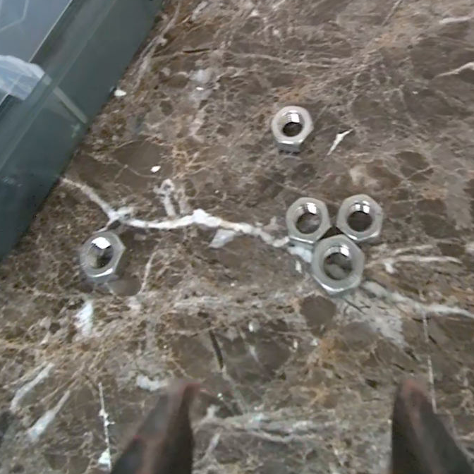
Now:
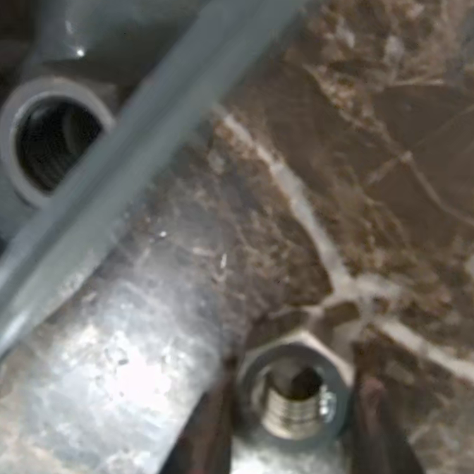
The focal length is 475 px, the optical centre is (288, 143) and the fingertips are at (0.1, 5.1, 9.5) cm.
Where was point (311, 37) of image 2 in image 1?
[88, 145]
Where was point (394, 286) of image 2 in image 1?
[131, 207]
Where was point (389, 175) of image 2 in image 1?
[121, 173]
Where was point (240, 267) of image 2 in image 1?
[75, 225]
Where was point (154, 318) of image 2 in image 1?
[44, 259]
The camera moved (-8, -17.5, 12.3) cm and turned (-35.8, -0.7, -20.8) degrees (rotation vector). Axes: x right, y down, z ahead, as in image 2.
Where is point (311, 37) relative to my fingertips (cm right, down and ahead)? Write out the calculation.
In image 1: (88, 145)
Lens distortion: small
Corrected for the turn = (88, 145) rotated by (35.8, 0.7, 20.8) degrees = (119, -291)
Disparity in y = -291 − 37 = -328 px
Pixels from centre = -291 − 143 = -434 px
Depth = (focal length × move down − pixels from centre × move ahead) ÷ disparity = (475 × (-17.5) − (-434) × 12.3) ÷ (-328) = (-8312.5 − (-5338.2)) ÷ (-328) = -2974.3 ÷ (-328) = 9.1 cm
Right of the camera = (x − centre x) × depth ÷ focal length = (311 − 288) × 9.1 ÷ 475 = 0.4 cm
Down from the camera = (y − centre y) × depth ÷ focal length = (37 − 143) × 9.1 ÷ 475 = -2.0 cm
Offset = (right, down, depth) − fingertips = (0.4, -2.0, 9.1) − (0.1, 5.1, 9.5) = (0.3, -7.1, -0.4) cm
Between the fingers? no
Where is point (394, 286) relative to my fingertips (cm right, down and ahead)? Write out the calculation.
In image 1: (131, 207)
Lens distortion: small
Corrected for the turn = (131, 207) rotated by (35.8, 0.7, 20.8) degrees = (158, -178)
Disparity in y = -178 − 286 = -464 px
Pixels from centre = -178 − 143 = -321 px
Depth = (focal length × move down − pixels from centre × move ahead) ÷ disparity = (475 × (-17.5) − (-321) × 12.3) ÷ (-464) = (-8312.5 − (-3948.3)) ÷ (-464) = -4364.2 ÷ (-464) = 9.4 cm
Right of the camera ≈ 2.1 cm
Down from the camera ≈ 2.6 cm
Offset = (right, down, depth) − fingertips = (2.1, 2.6, 9.4) − (0.1, 5.1, 9.5) = (2.0, -2.5, -0.1) cm
Between the fingers? no
